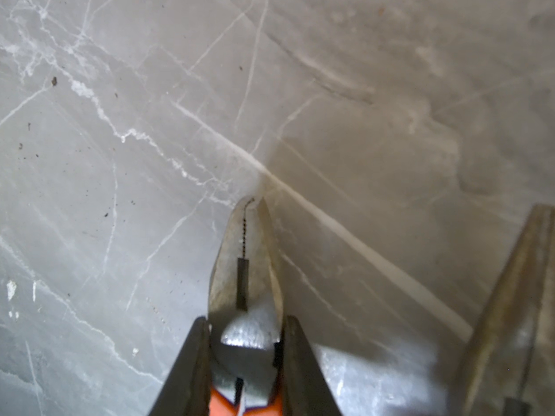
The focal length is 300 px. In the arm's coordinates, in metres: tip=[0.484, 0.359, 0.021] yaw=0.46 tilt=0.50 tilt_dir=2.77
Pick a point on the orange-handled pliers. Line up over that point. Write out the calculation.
Orange-handled pliers: pixel (244, 365)
Going straight down, the gripper lands at: (242, 334)
Gap right in the image ~ 0.006 m
Gap up in the image ~ 0.000 m
Image right, in the arm's axes = (cos(yaw), sin(yaw)) = (cos(0.46), sin(0.46)) = (0.896, 0.444)
Image up, in the arm's axes = (-sin(yaw), cos(yaw)) = (-0.444, 0.896)
Move = gap right * image right + gap up * image up = 0.006 * (0.896, 0.444) + 0.000 * (-0.444, 0.896) = (0.005, 0.003) m
New position = tip + move = (0.484, 0.359) + (0.005, 0.003) = (0.489, 0.362) m
Distance to move = sqrt(0.005**2 + 0.003**2) = 0.006 m
Lined up already (within 0.02 m)? 0.006 < 0.02, so yes
